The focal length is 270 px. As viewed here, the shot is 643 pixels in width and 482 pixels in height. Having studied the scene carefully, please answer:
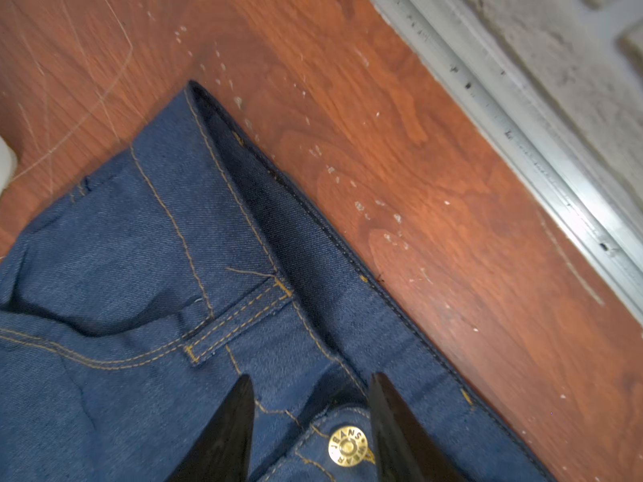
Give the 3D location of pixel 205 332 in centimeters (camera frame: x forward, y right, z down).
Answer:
(13.8, -6.0, 4.4)

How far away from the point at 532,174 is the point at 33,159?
292 millimetres

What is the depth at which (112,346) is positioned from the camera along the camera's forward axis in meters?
0.140

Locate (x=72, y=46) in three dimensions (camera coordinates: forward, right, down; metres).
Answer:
(0.130, -0.126, -0.092)

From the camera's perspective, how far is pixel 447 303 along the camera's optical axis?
5.52 inches

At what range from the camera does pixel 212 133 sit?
0.130 metres

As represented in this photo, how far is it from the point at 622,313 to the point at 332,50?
18.2 cm

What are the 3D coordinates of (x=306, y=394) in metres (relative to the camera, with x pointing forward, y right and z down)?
(0.144, -0.008, 0.076)

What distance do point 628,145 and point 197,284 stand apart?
22.7 cm

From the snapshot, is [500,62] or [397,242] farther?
[500,62]

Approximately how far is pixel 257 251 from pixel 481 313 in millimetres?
116

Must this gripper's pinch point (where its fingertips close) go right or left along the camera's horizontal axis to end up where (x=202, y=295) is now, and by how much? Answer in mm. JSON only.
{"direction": "left", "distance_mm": 57}

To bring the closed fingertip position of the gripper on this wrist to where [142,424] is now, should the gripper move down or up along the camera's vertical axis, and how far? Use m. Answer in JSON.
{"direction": "down", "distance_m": 0.044}

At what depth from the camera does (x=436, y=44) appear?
0.172m

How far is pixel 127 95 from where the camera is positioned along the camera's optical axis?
0.435ft

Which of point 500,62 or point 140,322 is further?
point 500,62

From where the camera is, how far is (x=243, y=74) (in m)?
0.128

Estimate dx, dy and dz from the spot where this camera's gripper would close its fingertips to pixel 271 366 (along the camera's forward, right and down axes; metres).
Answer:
(0.042, -0.021, 0.011)

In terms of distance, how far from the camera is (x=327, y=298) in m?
0.140

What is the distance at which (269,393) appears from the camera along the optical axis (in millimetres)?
139

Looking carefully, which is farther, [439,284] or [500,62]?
[500,62]

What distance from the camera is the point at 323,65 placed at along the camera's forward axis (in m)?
0.125

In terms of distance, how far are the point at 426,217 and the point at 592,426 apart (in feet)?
0.442

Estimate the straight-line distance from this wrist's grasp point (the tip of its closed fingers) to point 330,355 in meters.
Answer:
0.043

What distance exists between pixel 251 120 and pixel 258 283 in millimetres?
76
